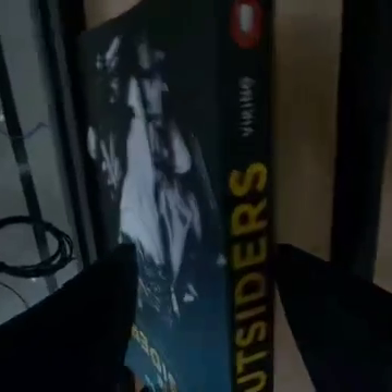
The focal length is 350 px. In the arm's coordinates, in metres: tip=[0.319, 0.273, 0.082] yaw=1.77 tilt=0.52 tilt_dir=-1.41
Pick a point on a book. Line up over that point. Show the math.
Book: pixel (181, 185)
Going straight down, the gripper lands at: (205, 261)
Offset right in the picture ≈ -0.004 m
Offset up in the picture ≈ 0.027 m
Picture right, in the arm's axes = (cos(yaw), sin(yaw)) = (cos(1.77), sin(1.77)) = (-0.198, 0.980)
Picture up, in the arm's axes = (-sin(yaw), cos(yaw)) = (-0.980, -0.198)
Move = offset right * picture right + offset up * picture up = -0.004 * (-0.198, 0.980) + 0.027 * (-0.980, -0.198) = (-0.026, -0.009) m
New position = tip + move = (0.319, 0.273) + (-0.026, -0.009) = (0.293, 0.264) m
Distance to move = sqrt((-0.026)^2 + (-0.009)^2) = 0.028 m
Lined up to begin with (within 0.02 m)? 0.028 >= 0.02, so no
